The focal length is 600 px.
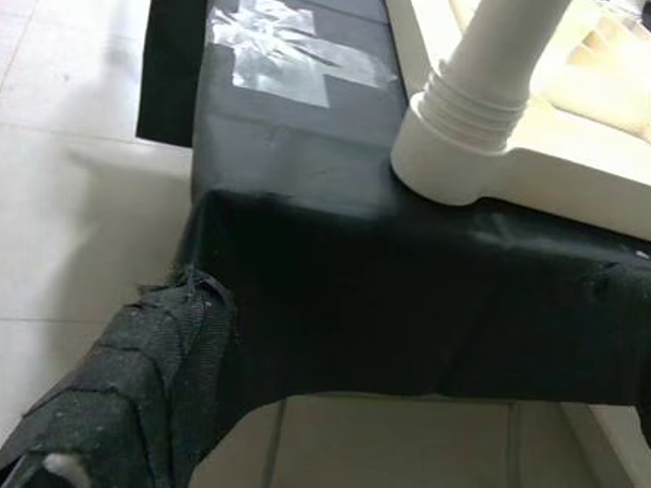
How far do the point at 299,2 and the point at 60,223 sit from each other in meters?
0.86

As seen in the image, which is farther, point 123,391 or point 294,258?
point 294,258

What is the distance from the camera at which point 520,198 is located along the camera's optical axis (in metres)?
0.32

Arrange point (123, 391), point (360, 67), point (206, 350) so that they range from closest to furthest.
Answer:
1. point (123, 391)
2. point (206, 350)
3. point (360, 67)

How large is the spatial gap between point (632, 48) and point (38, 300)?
954mm

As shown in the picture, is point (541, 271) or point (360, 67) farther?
point (360, 67)

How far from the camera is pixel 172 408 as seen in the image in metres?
0.08

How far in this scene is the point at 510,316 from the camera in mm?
307

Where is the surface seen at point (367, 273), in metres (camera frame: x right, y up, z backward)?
(0.020, -0.013, -0.278)

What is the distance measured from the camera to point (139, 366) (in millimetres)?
73

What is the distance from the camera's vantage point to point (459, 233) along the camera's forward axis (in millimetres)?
285

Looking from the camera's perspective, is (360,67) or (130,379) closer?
(130,379)

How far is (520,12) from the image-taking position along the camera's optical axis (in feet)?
0.82

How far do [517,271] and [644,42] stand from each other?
508 mm

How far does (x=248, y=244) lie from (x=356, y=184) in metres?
0.06

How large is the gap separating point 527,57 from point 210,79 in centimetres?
16.9

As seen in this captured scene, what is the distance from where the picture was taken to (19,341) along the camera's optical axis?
3.105 feet

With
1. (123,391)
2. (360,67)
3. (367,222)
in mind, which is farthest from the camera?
(360,67)

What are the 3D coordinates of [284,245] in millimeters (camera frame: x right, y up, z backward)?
(-18, 0, -267)

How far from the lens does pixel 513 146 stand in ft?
0.98

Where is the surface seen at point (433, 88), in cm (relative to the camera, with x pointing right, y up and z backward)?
(5.4, 7.8, -28.9)

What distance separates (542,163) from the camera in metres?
0.31

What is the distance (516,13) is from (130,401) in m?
0.24
